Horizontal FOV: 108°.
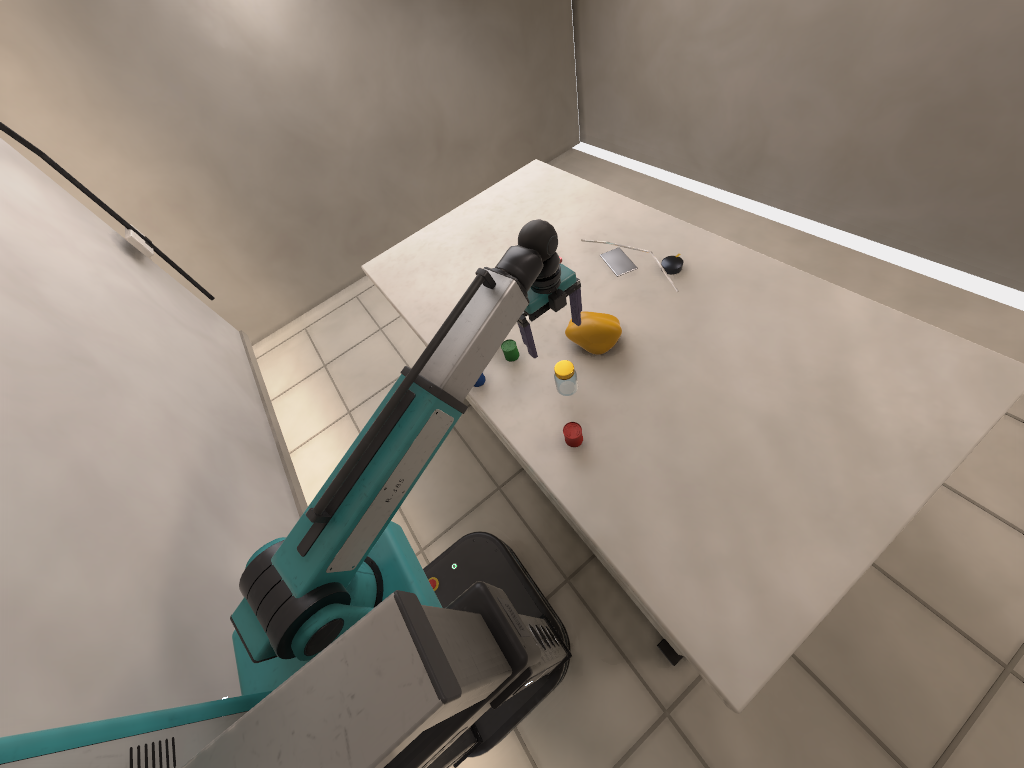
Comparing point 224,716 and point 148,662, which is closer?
point 224,716

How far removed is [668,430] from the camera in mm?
963

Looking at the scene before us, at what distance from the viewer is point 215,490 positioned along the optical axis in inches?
42.38

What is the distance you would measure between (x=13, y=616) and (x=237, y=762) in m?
0.514

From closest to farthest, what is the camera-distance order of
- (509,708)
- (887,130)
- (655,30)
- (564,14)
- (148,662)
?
1. (148,662)
2. (509,708)
3. (887,130)
4. (655,30)
5. (564,14)

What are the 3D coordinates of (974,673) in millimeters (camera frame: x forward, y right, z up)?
(1138, 1425, -892)

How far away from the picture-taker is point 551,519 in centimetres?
165.9

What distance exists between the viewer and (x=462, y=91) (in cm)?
263.3

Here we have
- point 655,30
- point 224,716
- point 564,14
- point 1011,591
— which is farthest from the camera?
point 564,14

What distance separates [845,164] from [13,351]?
3.338m

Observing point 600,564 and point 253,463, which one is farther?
point 600,564

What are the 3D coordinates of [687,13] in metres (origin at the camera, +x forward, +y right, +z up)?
(2.180, 1.035, 2.186)

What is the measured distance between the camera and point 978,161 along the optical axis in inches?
64.39

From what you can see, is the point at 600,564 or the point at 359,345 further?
the point at 359,345

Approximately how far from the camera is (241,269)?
8.198 ft

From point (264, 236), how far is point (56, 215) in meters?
1.243

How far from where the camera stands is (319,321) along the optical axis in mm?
2828

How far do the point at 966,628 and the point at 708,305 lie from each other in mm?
1344

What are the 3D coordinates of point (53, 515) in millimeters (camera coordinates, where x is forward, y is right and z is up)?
(661, -820, -235)

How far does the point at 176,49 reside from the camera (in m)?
1.794

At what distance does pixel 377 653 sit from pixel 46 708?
1.819 feet

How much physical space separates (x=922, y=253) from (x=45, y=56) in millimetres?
4298

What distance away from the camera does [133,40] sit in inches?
67.25
